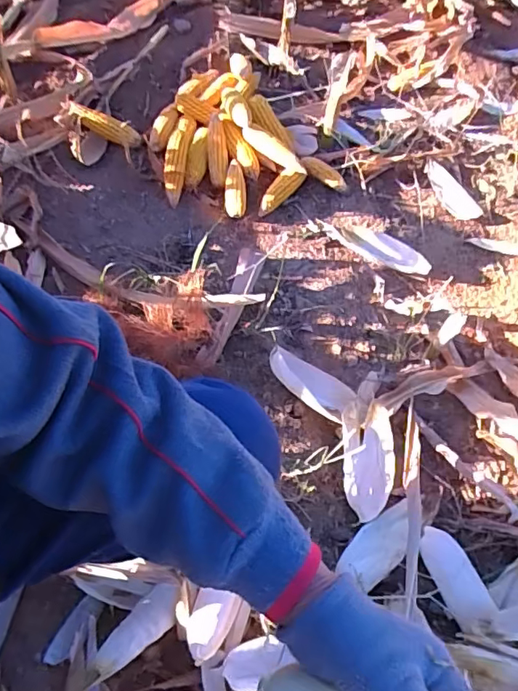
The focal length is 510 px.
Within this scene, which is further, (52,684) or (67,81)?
(67,81)

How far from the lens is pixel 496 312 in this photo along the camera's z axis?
1050 mm

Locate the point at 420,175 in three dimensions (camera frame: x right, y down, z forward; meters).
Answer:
(0.376, -0.397, 1.226)

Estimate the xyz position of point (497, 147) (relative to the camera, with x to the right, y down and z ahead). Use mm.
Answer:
(566, -471, 1256)

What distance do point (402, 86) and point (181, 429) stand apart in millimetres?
1386

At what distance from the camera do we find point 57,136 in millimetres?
1158

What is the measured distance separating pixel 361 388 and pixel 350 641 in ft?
2.05

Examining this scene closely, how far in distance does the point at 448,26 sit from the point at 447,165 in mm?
388

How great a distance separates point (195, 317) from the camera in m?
0.82

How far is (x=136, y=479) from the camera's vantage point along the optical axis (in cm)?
30.4

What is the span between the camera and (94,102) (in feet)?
4.13

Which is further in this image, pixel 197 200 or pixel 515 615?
pixel 197 200

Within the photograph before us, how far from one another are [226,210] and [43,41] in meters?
0.63

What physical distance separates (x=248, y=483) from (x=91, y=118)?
3.701ft

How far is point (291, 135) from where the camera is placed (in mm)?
1264

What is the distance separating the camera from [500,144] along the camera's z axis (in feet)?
4.12

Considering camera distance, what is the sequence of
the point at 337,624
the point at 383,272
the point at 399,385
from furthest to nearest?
the point at 383,272, the point at 399,385, the point at 337,624

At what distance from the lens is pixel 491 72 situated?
142.7cm

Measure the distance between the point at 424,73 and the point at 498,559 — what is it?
1.22 m

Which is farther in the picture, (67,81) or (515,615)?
(67,81)

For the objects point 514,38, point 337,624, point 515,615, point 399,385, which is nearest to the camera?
point 337,624

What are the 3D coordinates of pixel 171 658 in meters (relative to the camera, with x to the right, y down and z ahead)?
(-0.116, 0.413, 0.656)

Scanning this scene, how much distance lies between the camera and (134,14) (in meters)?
1.39
